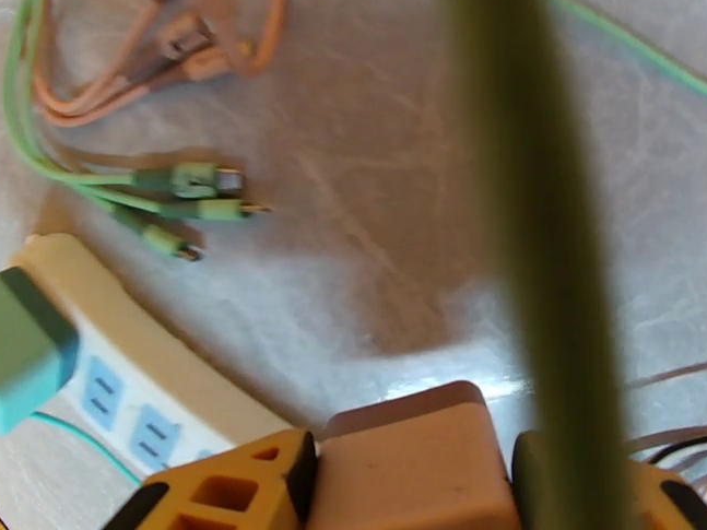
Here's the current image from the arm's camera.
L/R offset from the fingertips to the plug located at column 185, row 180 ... left by 7 centimetres
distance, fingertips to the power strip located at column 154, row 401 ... 9 centimetres
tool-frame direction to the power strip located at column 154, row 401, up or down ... down
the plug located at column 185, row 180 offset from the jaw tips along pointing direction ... 6 centimetres
